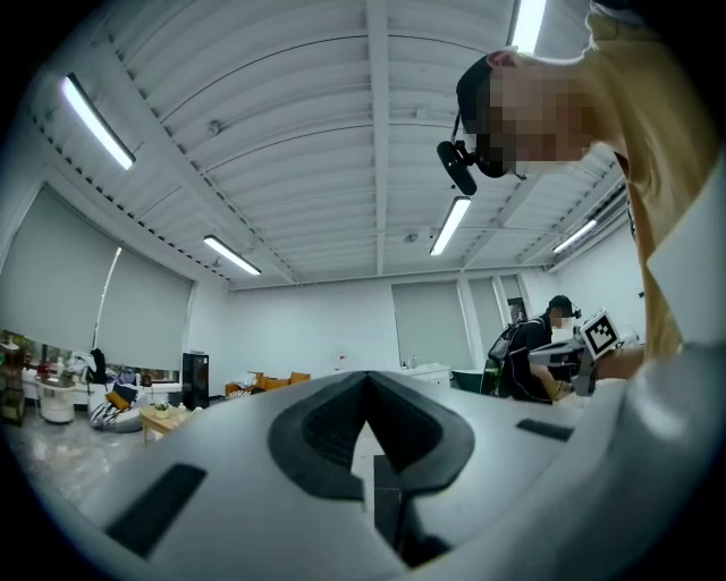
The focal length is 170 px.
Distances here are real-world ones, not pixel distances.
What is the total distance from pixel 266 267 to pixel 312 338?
1.725m

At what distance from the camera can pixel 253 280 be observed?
142.27 inches

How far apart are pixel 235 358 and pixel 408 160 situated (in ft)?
15.203

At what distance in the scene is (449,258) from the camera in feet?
10.701

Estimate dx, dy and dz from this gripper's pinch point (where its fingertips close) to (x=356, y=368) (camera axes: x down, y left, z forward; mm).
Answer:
(1396, 137, 2901)

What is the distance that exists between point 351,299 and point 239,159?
112.09 inches

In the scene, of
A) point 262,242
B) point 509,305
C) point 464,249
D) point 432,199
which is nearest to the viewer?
point 432,199

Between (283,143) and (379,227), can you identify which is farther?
(379,227)

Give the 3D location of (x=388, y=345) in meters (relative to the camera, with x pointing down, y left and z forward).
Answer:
(1.045, -0.467, 3.123)

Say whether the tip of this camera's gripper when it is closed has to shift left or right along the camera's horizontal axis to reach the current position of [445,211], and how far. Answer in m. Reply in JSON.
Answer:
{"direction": "right", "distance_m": 1.082}

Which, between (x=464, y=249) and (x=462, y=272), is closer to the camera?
(x=464, y=249)

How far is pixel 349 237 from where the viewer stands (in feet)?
8.247

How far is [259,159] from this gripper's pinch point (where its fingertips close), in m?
1.930

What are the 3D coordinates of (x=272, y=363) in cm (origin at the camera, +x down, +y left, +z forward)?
(150.6, 185.6, 311.0)

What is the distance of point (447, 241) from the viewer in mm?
2170

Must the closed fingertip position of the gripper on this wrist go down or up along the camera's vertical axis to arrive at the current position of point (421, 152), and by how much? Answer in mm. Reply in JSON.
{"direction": "up", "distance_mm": 1333}

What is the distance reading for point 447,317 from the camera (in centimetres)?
330.4

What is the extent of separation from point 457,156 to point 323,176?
160.0 cm

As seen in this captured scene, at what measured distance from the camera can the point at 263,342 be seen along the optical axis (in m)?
3.257

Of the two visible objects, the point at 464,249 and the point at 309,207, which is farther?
the point at 464,249

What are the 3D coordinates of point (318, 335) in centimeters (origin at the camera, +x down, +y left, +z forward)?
(89.3, 89.7, 326.1)

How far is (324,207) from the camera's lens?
6.252 ft

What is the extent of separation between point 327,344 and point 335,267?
1533mm

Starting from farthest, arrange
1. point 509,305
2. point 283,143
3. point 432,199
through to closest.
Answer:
point 509,305
point 432,199
point 283,143

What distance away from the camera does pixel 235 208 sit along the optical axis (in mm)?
1684

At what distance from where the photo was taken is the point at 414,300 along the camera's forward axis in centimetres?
345.3

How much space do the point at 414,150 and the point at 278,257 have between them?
2621 mm
